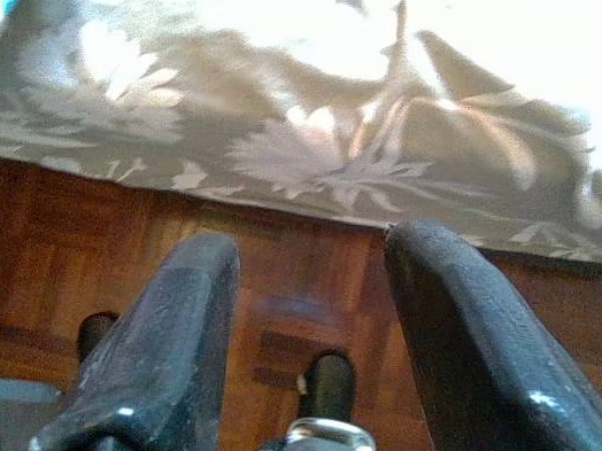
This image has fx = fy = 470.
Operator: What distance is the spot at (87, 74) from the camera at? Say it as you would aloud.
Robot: Three hundred thirteen millimetres
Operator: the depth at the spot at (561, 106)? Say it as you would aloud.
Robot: Two hundred ninety-two millimetres
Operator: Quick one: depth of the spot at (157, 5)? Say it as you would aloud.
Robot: Two hundred seventy-nine millimetres
